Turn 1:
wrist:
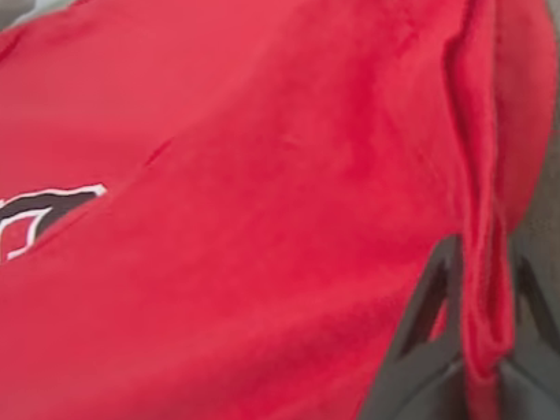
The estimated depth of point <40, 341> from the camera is 0.18 m.
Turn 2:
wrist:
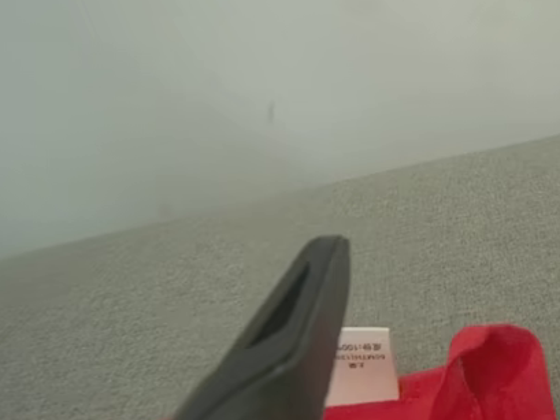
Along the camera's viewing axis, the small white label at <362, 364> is 0.23 m out.
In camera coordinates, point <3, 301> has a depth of 0.37 m.
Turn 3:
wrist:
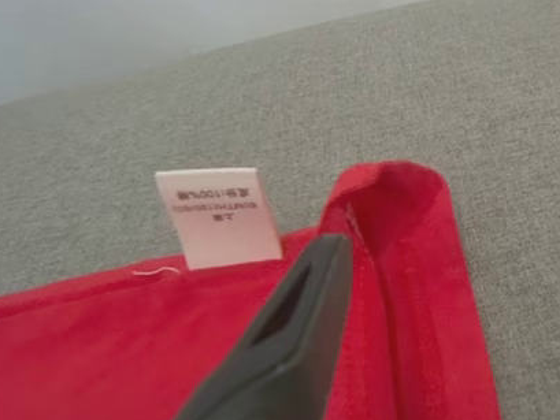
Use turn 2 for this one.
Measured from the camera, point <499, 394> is 0.20 m away.
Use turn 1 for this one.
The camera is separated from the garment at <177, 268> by 0.16 m.
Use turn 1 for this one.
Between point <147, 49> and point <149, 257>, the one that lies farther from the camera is point <147, 49>.
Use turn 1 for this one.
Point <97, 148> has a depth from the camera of 0.23 m.
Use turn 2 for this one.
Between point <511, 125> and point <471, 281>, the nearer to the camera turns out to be point <471, 281>.
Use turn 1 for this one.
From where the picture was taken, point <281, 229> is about 0.15 m away.
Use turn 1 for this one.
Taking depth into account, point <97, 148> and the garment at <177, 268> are 0.08 m apart.
